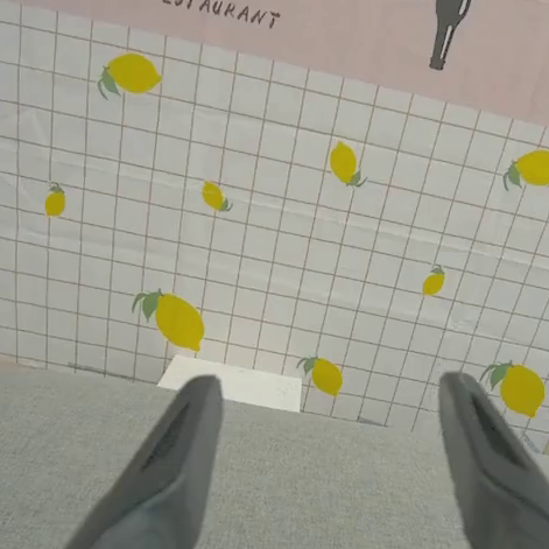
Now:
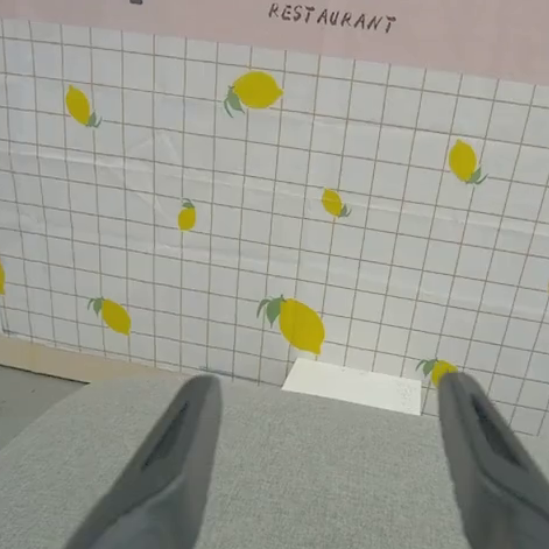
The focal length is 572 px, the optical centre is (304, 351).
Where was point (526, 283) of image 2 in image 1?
[402, 285]
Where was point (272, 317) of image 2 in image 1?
[148, 312]
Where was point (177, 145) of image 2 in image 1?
[46, 124]
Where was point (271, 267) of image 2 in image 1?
[147, 260]
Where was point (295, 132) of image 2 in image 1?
[175, 120]
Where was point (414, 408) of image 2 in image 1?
[294, 406]
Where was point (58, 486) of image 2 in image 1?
out of view
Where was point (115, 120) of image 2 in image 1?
out of view
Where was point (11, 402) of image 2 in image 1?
out of view
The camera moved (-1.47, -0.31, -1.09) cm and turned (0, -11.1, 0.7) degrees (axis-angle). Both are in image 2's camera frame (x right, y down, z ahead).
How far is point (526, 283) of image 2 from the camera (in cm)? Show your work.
In image 1: (402, 285)
Lens distortion: small
Corrected for the turn = (402, 285) rotated by (0, 11.1, -0.7) degrees = (521, 279)
Shift in x = 521 − 526 = -5 px, too small to triangulate
Estimated depth ≈ 85.8 cm
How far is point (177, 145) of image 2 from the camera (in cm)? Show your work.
In image 1: (46, 124)
Lens distortion: small
Corrected for the turn = (46, 124) rotated by (0, 11.1, -0.7) degrees = (168, 141)
Shift in x = 168 − 177 = -9 px, too small to triangulate
Estimated depth ≈ 86.7 cm
